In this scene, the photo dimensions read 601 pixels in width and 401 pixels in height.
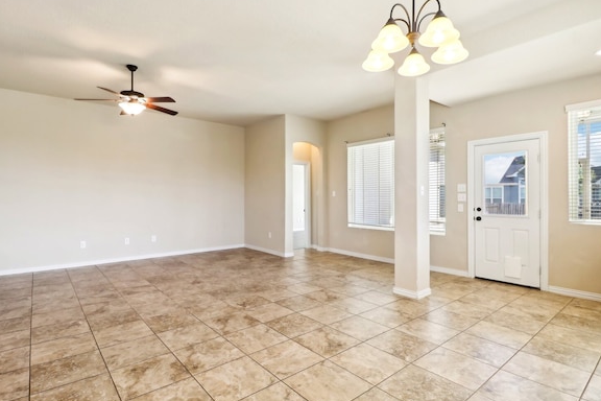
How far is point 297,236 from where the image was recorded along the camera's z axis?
318 inches

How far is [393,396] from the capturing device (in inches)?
81.6

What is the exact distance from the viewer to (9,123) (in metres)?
5.20

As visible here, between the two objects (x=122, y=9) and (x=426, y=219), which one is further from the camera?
(x=426, y=219)

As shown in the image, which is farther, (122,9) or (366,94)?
(366,94)

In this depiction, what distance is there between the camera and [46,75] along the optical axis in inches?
178

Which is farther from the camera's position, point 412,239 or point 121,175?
point 121,175

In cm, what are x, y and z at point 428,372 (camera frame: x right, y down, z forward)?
(96, 129, 236)

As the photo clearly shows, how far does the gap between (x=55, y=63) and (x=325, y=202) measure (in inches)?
212

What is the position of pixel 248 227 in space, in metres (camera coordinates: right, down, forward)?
(-1.30, 0.67, 7.85)

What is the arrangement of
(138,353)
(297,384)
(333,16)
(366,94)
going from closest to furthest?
(297,384) < (138,353) < (333,16) < (366,94)

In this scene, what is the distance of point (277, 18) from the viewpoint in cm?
312

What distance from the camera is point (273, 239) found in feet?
23.2

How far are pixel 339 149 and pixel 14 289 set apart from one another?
616 cm

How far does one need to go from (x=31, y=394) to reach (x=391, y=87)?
5.36 m

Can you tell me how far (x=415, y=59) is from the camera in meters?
2.38

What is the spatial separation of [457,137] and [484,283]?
234cm

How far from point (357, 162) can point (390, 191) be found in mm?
1036

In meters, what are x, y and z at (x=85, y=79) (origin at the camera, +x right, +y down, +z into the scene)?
(-3.22, -1.80, 4.65)

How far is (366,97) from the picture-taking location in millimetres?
5551

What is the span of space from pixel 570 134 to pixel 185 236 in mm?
7022

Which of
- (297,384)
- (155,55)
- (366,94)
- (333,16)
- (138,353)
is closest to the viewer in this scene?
(297,384)

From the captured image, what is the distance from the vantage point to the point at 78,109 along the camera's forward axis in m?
5.78
